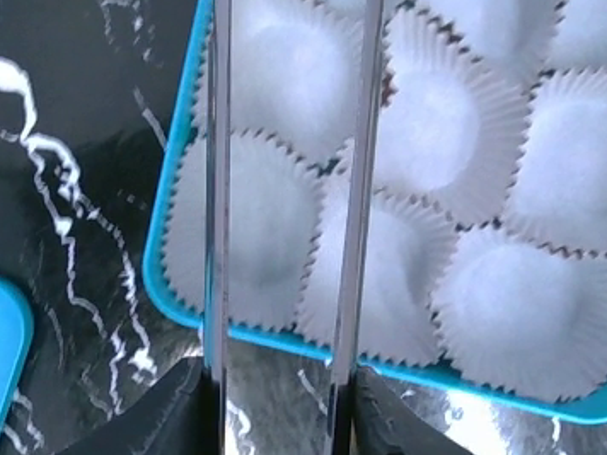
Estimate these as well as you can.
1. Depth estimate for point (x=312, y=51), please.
25.8 cm.
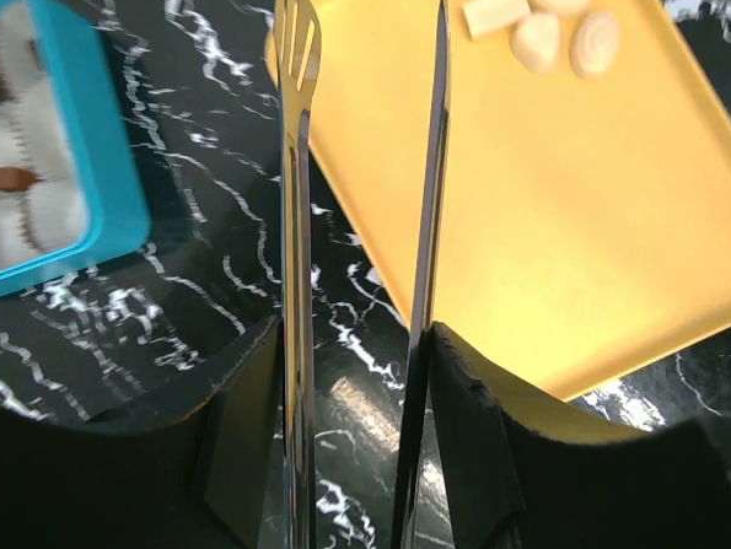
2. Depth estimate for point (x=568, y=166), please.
29.6 cm.
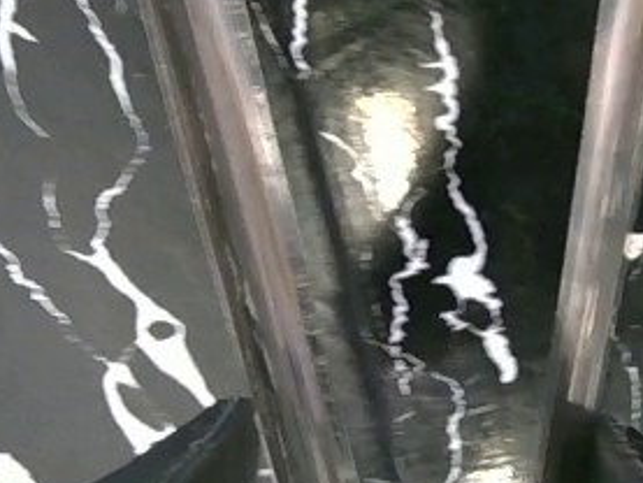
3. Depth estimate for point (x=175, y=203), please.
18.5 cm.
